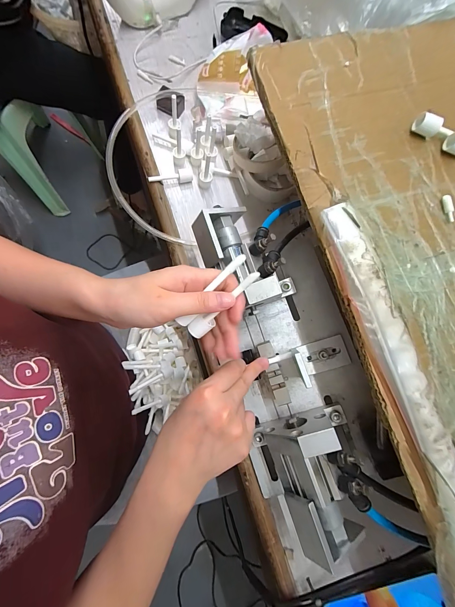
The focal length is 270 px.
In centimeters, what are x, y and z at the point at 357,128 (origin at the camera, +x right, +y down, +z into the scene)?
(13.9, -18.8, 29.7)

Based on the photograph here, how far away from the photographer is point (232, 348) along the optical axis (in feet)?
0.777

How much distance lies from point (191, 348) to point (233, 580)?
3.356 feet

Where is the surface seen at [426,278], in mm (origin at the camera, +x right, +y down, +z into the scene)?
(187, -24, 267)

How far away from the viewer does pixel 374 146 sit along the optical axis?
295 mm

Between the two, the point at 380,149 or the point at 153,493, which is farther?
the point at 380,149

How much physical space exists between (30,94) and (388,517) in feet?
3.426

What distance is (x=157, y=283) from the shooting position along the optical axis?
0.219 meters

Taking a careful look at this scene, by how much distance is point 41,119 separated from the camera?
1.102 metres

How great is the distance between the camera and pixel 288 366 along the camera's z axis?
0.336 m

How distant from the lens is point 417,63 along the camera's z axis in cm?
32.3

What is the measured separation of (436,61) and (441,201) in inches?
7.23

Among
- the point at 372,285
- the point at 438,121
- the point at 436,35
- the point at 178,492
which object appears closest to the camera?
the point at 178,492

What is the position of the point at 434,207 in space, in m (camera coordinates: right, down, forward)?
(0.211, -0.099, 0.287)

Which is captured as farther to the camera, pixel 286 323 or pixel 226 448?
pixel 286 323

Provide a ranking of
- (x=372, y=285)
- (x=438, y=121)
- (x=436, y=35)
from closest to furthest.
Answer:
1. (x=372, y=285)
2. (x=438, y=121)
3. (x=436, y=35)

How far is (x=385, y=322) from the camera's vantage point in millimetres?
240

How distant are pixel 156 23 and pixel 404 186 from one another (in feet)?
1.574

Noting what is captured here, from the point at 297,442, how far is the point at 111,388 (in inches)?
8.89

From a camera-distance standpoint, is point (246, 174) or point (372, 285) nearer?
point (372, 285)

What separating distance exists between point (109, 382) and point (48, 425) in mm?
128

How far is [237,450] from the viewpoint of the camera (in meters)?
0.230

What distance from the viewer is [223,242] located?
317mm
